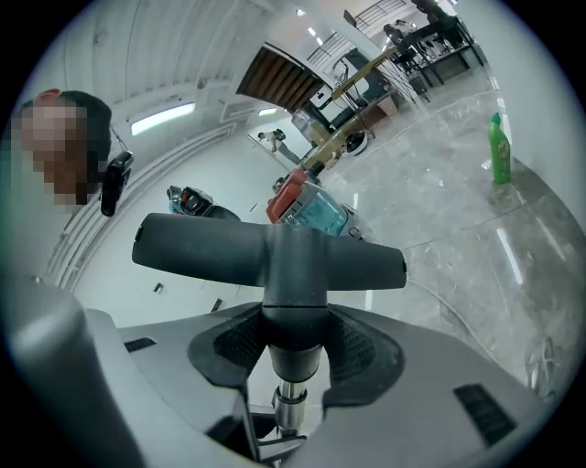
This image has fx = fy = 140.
The offset in depth of point 310,140 relative to point 296,321 is 2.98 m.
As the crow flies, point 310,140 to point 195,164 is 2.77 m.
Point 180,169 and point 205,291 sit about 2.48 m from each other.
